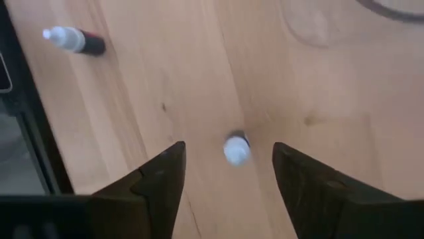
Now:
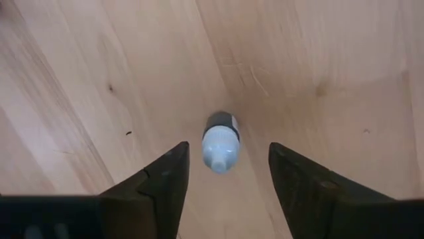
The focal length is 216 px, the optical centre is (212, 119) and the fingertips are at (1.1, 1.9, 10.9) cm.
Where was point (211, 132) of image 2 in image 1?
[230, 140]
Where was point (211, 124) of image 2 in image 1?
[230, 136]
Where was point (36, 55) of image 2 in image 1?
[120, 83]
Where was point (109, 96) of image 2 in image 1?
[162, 113]
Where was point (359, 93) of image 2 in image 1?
[336, 124]
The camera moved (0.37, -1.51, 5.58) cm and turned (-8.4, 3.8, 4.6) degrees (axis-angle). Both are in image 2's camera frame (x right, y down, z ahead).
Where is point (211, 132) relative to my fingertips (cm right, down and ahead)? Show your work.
In image 1: (230, 140)
Lens distortion: small
Corrected for the turn = (230, 140) rotated by (8.4, -3.8, -4.6) degrees = (216, 107)
Disparity in y = 107 - 132 = -25 px
Pixels from centre = 107 - 119 = -12 px
Depth = (focal length × move down - pixels from centre × move ahead) / disparity = (216 × (-1.51) - (-12) × 5.58) / (-25) = (-326.16 - (-66.96)) / (-25) = -259.2 / (-25) = 10.4 cm
Right of the camera = (x - centre x) × depth / focal length = (211 - 212) × 10.4 / 216 = 0.0 cm
Down from the camera = (y - centre y) × depth / focal length = (132 - 119) × 10.4 / 216 = 0.6 cm
From the fingertips = (right, down, depth) - fingertips = (0.0, 0.6, 10.4) - (1.1, 1.9, 10.9) = (-1.1, -1.3, -0.5) cm
Would closing now pinch that exact spot? maybe
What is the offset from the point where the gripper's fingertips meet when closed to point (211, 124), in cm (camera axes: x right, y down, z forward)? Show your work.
In image 1: (230, 136)
Lens distortion: small
Corrected for the turn = (230, 136) rotated by (8.4, -3.8, -4.6) degrees = (216, 103)
Disparity in y = 103 - 124 = -21 px
Pixels from centre = 103 - 119 = -16 px
Depth = (focal length × move down - pixels from centre × move ahead) / disparity = (216 × (-1.51) - (-16) × 5.58) / (-21) = (-326.16 - (-89.28)) / (-21) = -236.88 / (-21) = 11.3 cm
Right of the camera = (x - centre x) × depth / focal length = (211 - 212) × 11.3 / 216 = -0.1 cm
Down from the camera = (y - centre y) × depth / focal length = (124 - 119) × 11.3 / 216 = 0.3 cm
From the fingertips = (right, down, depth) - fingertips = (-0.1, 0.3, 11.3) - (1.1, 1.9, 10.9) = (-1.2, -1.6, 0.4) cm
Would closing now pinch that exact spot? maybe
